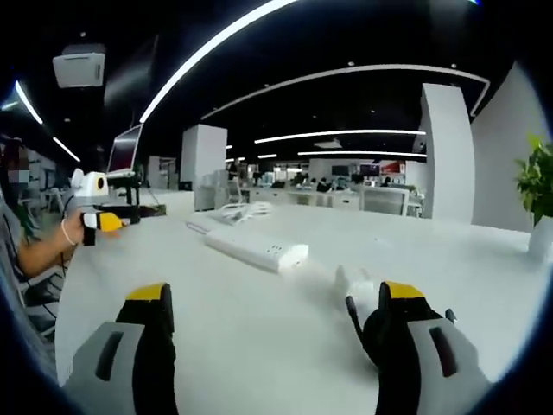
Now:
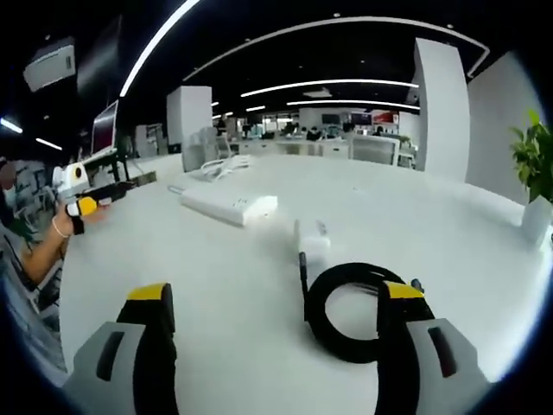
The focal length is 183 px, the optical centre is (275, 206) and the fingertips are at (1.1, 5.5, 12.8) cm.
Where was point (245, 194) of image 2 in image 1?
[276, 240]
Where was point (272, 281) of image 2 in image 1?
[316, 325]
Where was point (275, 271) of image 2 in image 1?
[318, 316]
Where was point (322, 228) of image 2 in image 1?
[365, 274]
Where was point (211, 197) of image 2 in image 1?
[239, 241]
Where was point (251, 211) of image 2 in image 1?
[285, 258]
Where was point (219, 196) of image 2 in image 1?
[248, 240]
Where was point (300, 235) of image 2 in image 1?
[348, 281]
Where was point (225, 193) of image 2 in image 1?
[250, 237]
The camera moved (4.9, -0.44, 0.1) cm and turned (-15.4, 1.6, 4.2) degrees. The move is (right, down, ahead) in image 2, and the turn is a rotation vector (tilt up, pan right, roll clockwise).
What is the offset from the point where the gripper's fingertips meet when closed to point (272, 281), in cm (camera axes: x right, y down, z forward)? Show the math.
Same point in image 1: (316, 325)
Lens distortion: too large to triangulate
Depth ≈ 17.1 cm
Right of the camera ≈ -0.3 cm
Down from the camera ≈ 7.5 cm
Offset = (right, down, depth) - fingertips = (-0.3, 7.5, 17.1) - (1.1, 5.5, 12.8) = (-1.4, 2.0, 4.3) cm
Would closing now pinch that exact spot? no
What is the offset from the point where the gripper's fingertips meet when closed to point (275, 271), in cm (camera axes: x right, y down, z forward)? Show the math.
Same point in image 1: (318, 316)
Lens distortion: too large to triangulate
Depth ≈ 18.5 cm
Right of the camera ≈ 0.0 cm
Down from the camera ≈ 6.9 cm
Offset = (right, down, depth) - fingertips = (0.0, 6.9, 18.5) - (1.1, 5.5, 12.8) = (-1.1, 1.4, 5.7) cm
Would closing now pinch that exact spot? no
